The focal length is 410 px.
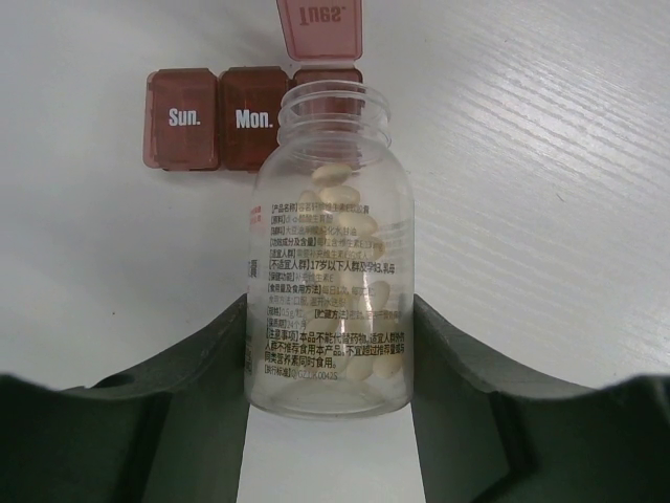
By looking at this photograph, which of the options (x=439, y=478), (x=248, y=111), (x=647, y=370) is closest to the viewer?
(x=439, y=478)

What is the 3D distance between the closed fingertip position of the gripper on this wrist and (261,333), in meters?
0.044

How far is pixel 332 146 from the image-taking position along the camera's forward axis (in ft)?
0.377

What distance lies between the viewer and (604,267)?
0.179 m

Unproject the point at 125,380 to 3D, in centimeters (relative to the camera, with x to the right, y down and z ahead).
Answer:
(-4.1, 2.4, 7.8)

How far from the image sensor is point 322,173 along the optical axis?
0.362 feet

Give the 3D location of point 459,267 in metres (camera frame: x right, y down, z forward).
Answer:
(0.054, 0.006, 0.184)

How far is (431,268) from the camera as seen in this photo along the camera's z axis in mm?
185

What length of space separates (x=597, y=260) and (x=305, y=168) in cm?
14.2

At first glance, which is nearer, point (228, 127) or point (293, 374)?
point (293, 374)

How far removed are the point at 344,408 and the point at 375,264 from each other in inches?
1.47

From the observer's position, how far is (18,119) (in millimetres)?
190

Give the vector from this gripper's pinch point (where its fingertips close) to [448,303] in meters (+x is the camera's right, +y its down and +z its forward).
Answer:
(0.052, 0.004, 0.038)

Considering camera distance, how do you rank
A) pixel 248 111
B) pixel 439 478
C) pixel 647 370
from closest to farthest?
pixel 439 478, pixel 248 111, pixel 647 370

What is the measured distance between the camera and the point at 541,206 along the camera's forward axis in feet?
0.579

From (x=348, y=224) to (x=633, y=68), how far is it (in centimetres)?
14.8

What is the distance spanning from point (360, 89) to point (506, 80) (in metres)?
0.084

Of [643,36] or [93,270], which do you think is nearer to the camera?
[643,36]

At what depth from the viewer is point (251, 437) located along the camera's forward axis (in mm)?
207

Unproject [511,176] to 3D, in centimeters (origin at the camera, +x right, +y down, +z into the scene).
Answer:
(7.5, -3.4, 17.6)

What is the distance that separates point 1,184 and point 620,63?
0.283 meters

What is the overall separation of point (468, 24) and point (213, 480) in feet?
0.603

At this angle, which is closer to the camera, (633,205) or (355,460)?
(633,205)

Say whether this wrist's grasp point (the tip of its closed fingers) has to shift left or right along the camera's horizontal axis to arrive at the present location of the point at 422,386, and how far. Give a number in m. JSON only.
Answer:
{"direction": "right", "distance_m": 0.025}

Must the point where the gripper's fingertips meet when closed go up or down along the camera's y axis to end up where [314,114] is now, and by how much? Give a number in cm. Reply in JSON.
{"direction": "up", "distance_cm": 5.8}

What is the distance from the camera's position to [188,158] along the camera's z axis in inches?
6.23

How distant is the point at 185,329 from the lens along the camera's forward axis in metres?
0.201
